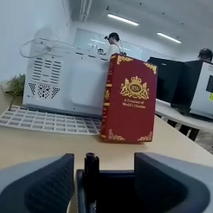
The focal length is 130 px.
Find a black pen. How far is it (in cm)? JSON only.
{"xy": [92, 169], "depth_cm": 10.6}
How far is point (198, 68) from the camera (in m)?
0.923
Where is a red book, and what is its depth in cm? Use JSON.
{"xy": [128, 100], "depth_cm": 41.2}
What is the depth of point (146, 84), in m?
0.435
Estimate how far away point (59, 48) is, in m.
0.424
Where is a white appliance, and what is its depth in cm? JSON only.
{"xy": [60, 80], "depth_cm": 44.8}
